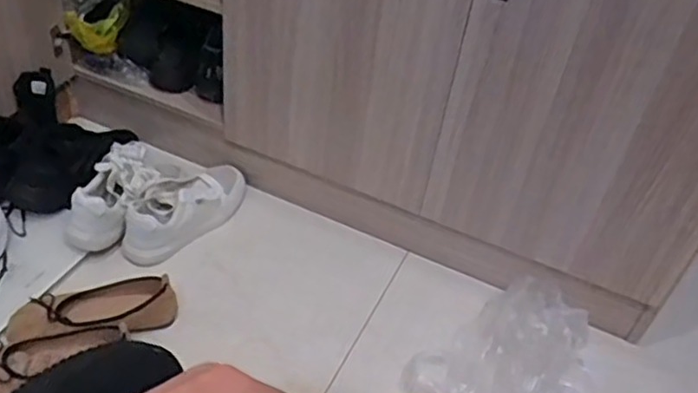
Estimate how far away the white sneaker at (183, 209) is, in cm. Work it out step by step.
Opposite edges: (121, 249), (242, 174)
Real size parallel to the image plane ≈ 24.8 cm
Size in pixels = sqrt((242 - 121)^2 + (249 - 174)^2) = 142 px
Focal length ≈ 680 px
Distance from the camera = focal length * real size / size in pixels = 680 * 24.8 / 142 = 118.8 cm
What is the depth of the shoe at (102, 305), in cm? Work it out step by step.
Opposite edges: (6, 327), (177, 298)
Real size parallel to the image plane ≈ 25.4 cm
Size in pixels = sqrt((177 - 6)^2 + (327 - 298)^2) = 173 px
Distance from the camera = focal length * real size / size in pixels = 680 * 25.4 / 173 = 99.8 cm
